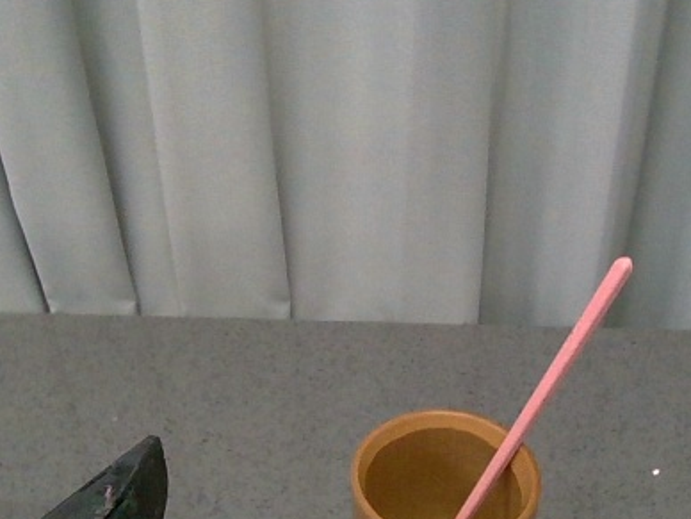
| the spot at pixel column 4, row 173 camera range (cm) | 60.8 |
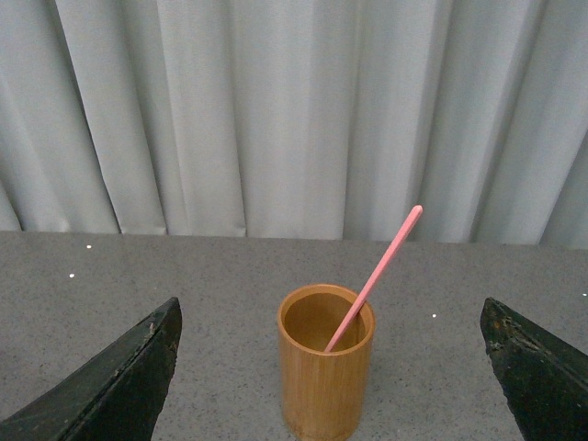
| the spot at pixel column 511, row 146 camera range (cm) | 60.1 |
